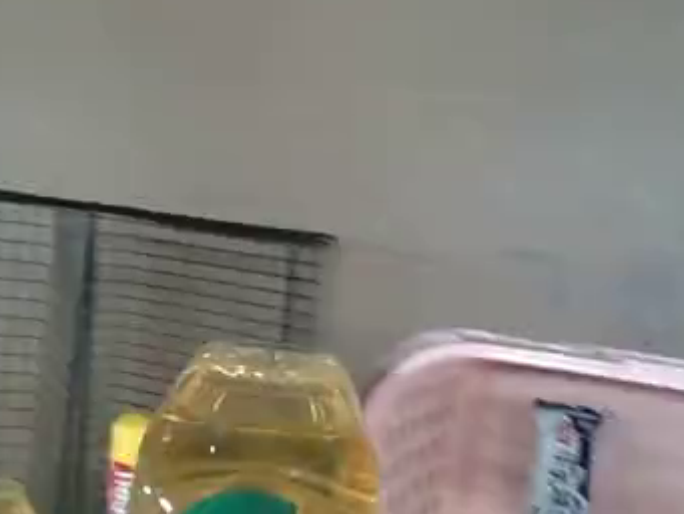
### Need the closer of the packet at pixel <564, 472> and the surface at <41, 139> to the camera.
the packet at pixel <564, 472>

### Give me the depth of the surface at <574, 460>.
50.2cm

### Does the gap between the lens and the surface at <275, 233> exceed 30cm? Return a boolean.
true

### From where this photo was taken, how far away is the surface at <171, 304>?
63.3cm

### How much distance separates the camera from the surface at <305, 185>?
59.9cm

